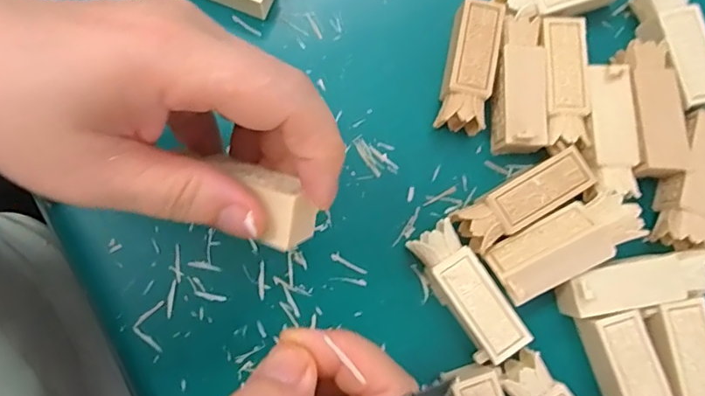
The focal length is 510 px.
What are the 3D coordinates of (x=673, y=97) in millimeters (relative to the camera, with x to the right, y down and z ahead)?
(145, -46, 240)

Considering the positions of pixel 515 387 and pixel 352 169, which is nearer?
pixel 515 387

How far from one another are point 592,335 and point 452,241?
0.234 ft

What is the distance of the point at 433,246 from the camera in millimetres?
224

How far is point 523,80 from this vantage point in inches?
9.37

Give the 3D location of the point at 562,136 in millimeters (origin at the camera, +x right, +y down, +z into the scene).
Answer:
(94, -28, 235)

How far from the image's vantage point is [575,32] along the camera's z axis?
241 mm

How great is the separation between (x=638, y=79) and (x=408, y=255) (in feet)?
0.434

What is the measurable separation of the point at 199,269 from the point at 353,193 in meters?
0.081

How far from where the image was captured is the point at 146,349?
0.226m

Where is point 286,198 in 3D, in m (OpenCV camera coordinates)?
(-0.021, 0.000, 0.158)

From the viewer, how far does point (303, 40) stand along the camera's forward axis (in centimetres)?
24.9

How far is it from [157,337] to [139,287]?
24mm

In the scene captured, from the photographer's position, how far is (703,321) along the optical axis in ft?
0.744

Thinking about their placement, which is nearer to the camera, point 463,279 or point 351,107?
point 463,279

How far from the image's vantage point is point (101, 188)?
0.140m

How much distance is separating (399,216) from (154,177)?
12.7 cm

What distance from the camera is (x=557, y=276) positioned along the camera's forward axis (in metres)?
0.225

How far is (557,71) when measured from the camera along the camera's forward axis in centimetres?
23.9

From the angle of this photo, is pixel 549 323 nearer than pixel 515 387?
No

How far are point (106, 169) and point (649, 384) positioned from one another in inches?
8.90
